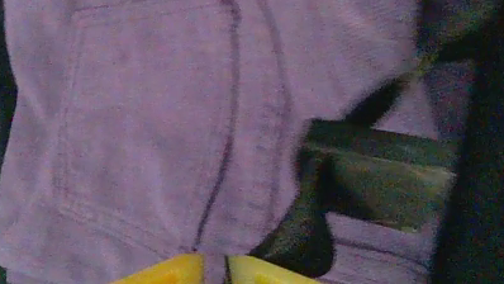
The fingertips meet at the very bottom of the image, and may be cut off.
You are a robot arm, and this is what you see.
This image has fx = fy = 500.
Say whether the arm needs to shift left or right to align with the dark strap near (379, 169).
Right.
Determine the vertical component, in the gripper camera image, of the dark strap near (379, 169)'s offset from the gripper's pointing line. Use centimetres.
1.4 cm up.
In this picture, how far from the camera is the dark strap near (379, 169) (centimetres)?
~10.1 cm.
